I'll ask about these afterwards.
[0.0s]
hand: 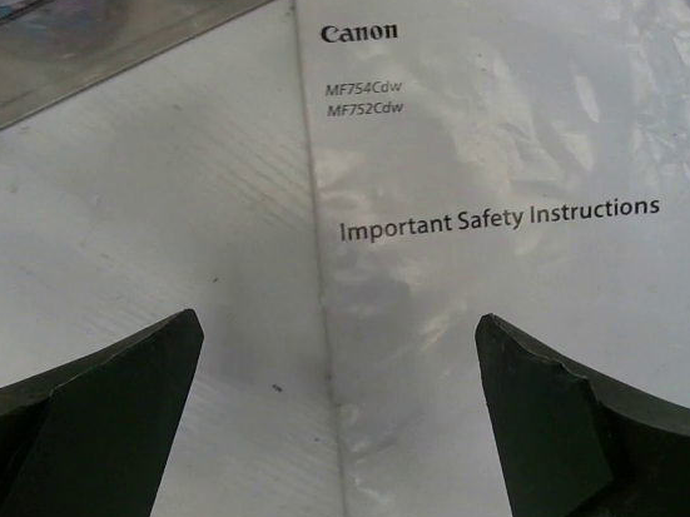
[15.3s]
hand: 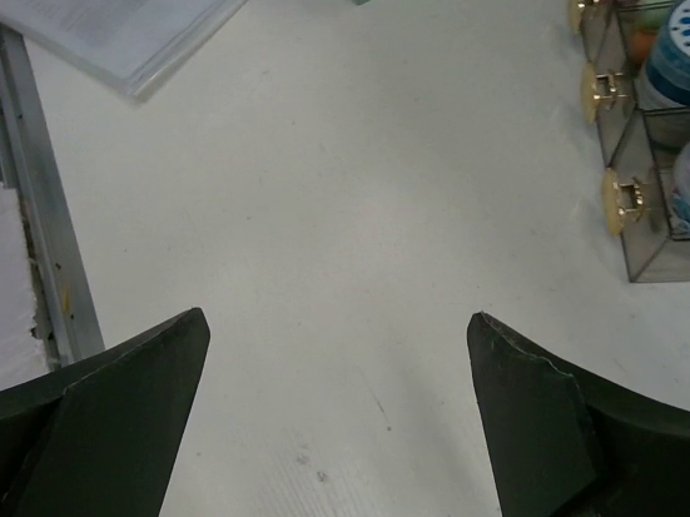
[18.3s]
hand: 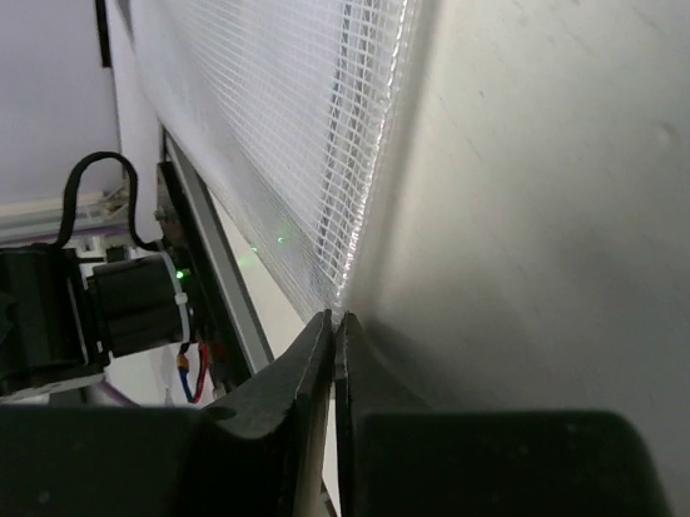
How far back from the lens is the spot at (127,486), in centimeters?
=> 3.1 centimeters
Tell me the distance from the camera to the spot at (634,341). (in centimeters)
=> 7.1 centimeters
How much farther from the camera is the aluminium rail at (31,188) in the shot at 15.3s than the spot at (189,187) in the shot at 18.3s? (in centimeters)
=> 12.1 centimeters
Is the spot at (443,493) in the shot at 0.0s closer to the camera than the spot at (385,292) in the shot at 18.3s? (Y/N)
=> N
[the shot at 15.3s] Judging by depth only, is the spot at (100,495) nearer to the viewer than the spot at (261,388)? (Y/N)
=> Y
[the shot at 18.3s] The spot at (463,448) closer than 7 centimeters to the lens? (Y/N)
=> Y
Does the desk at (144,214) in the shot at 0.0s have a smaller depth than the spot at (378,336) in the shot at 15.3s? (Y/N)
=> Y
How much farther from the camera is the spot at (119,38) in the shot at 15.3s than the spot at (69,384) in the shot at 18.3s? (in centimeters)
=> 20.3 centimeters
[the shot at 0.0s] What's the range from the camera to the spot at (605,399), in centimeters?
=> 8.1 centimeters
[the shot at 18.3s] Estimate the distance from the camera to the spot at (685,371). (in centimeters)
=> 6.5 centimeters
